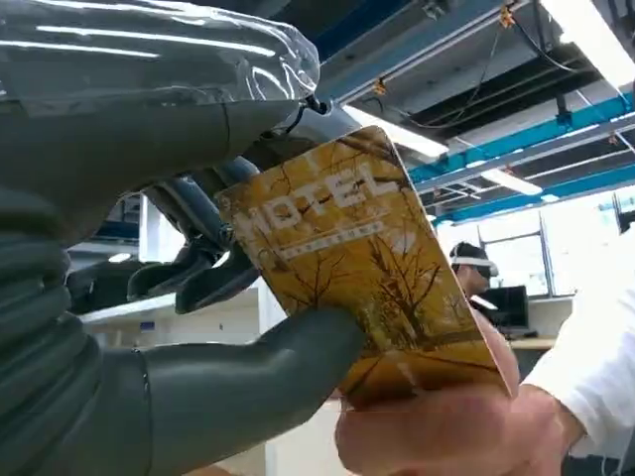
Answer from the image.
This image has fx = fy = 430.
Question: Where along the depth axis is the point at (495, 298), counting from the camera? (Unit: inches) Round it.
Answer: 100 in, roughly.

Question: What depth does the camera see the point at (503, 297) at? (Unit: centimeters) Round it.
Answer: Estimated at 252 cm.

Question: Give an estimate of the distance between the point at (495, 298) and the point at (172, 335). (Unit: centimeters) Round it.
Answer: Around 210 cm.

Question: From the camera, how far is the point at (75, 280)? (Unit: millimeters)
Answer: Depth: 1000 mm.

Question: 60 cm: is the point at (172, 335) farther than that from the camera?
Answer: Yes.

